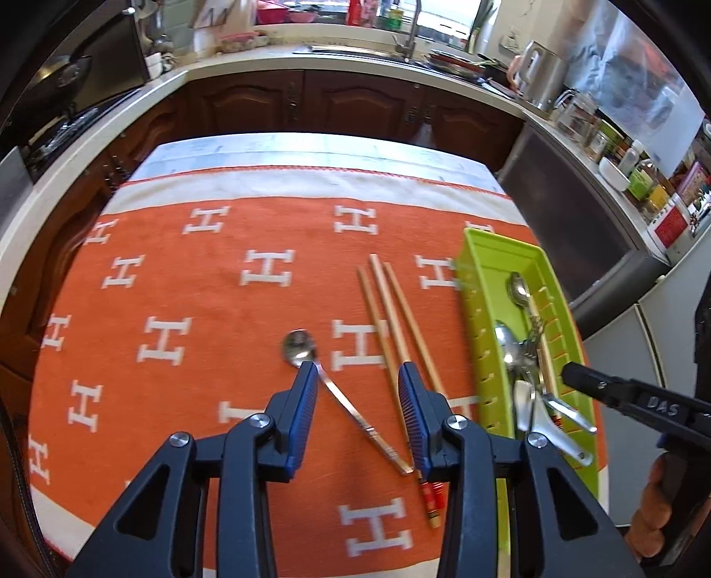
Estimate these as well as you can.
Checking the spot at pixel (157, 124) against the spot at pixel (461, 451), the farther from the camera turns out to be the spot at pixel (157, 124).
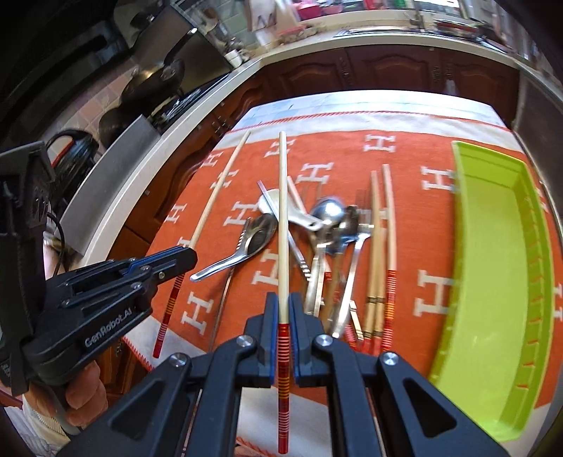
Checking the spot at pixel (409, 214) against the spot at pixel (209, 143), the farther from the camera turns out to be the spot at pixel (209, 143).
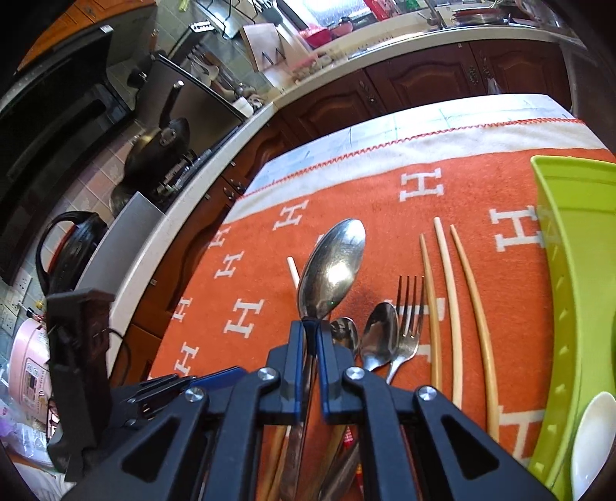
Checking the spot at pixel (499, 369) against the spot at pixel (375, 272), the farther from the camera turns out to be the spot at pixel (375, 272).
